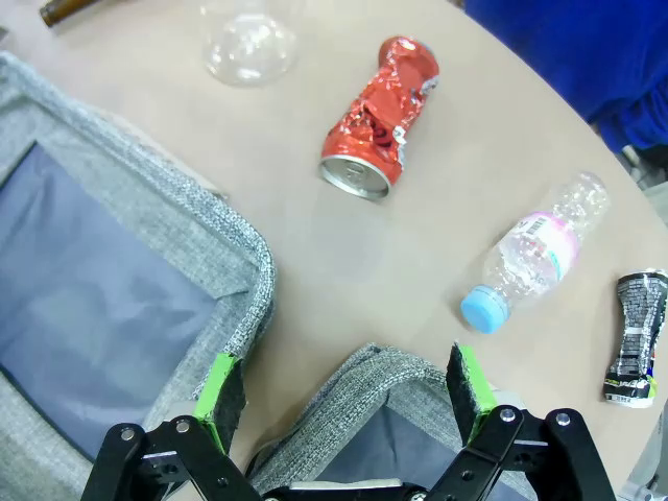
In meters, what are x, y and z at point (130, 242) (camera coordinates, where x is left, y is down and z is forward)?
(0.144, -0.011, 0.243)

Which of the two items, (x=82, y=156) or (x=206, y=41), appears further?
(x=206, y=41)

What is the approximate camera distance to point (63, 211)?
9.30 inches

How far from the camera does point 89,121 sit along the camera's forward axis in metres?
0.17

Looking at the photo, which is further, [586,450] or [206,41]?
[206,41]

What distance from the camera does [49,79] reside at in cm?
25.1

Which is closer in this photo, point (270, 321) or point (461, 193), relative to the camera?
point (270, 321)

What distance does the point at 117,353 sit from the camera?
23.2 cm

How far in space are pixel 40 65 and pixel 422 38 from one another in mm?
369

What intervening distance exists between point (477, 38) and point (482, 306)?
0.27 meters

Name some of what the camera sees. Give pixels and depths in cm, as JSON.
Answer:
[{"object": "small plastic bottle", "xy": [532, 254], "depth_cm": 24.0}, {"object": "black crushed can", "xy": [635, 336], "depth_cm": 26.9}]

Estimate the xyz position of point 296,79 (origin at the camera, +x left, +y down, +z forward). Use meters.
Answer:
(0.030, -0.143, 0.283)

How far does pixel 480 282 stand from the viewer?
284 millimetres

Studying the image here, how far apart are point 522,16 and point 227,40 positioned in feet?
1.28

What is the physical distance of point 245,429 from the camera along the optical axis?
0.798 ft

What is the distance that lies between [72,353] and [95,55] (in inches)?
10.06

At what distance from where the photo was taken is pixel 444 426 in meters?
0.25

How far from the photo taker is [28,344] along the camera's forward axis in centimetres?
21.9
